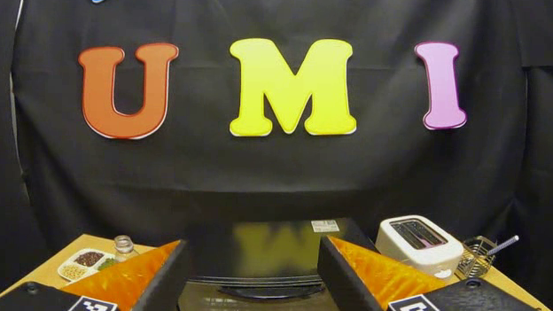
distance point (409, 208) and point (180, 66)
a. 274 mm b. 392 mm c. 799 mm d. 560 mm
c
In terms of distance to the camera, which is greater: point (180, 66) or point (409, 208)?
a. point (180, 66) b. point (409, 208)
b
Depth estimate for point (450, 129), please.
a. 730 mm b. 1252 mm c. 3684 mm d. 2148 mm
a
Could you check if point (368, 44) is closer to the camera than 1000 mm?
a. Yes b. No
a
Guess how far point (247, 200) is from the lens.
a. 738 mm b. 384 mm c. 199 mm d. 1419 mm
a
Quick one: depth of point (244, 205)?
a. 518 mm b. 739 mm
b
